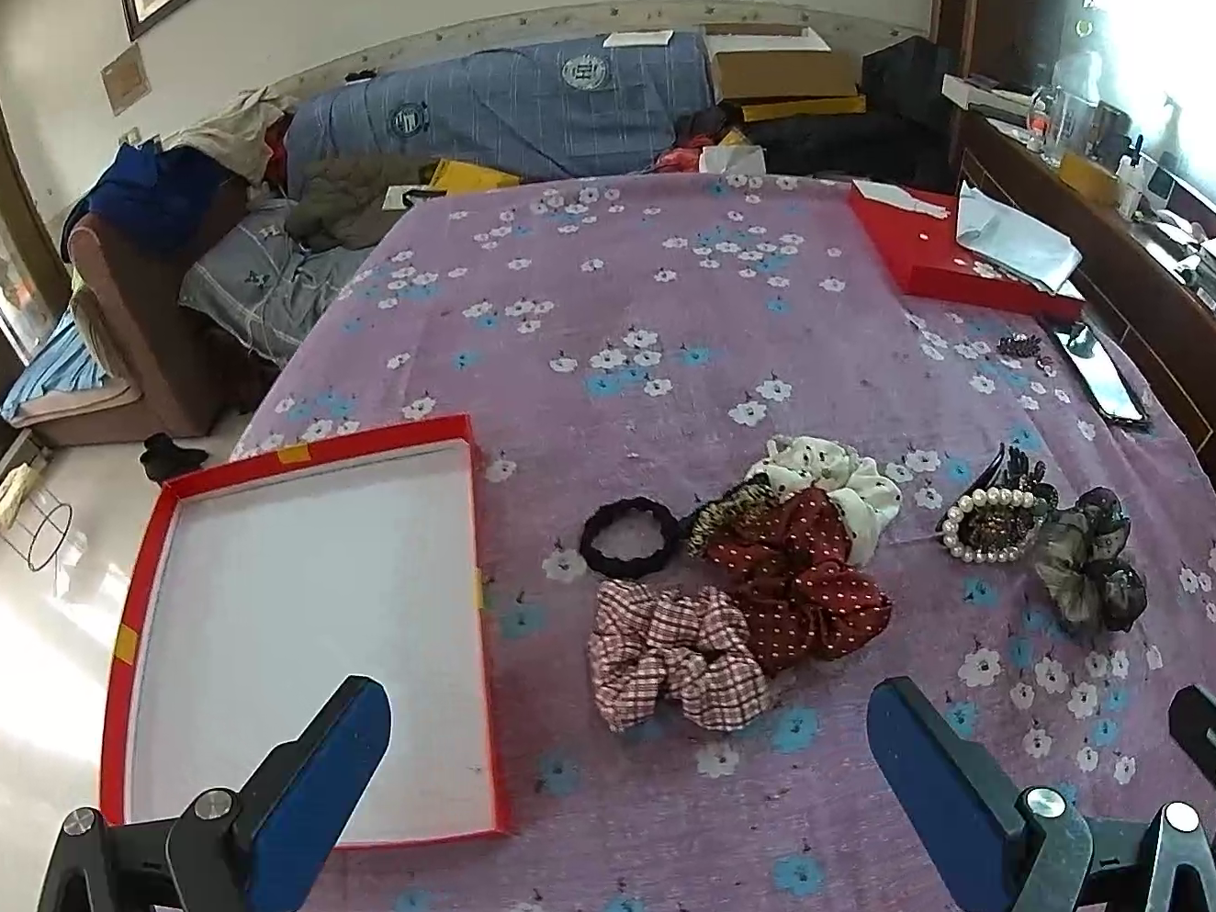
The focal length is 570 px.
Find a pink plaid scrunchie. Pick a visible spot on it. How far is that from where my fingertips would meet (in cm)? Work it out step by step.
Where the fingertips would meet: pixel (630, 664), depth ≈ 13.1 cm
Pink plaid scrunchie: pixel (682, 647), depth ≈ 26.0 cm
Ahead = object depth - fingertip depth = 26.0 - 13.1 = 12.9 cm
Right of the fingertips ≈ 2.4 cm
Down from the fingertips ≈ 2.7 cm
Distance = √(ahead² + right² + down²) = √(12.9² + 2.4² + 2.7²) = 13.4 cm
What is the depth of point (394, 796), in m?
0.24
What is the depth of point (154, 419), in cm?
146.9
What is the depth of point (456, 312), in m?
0.49
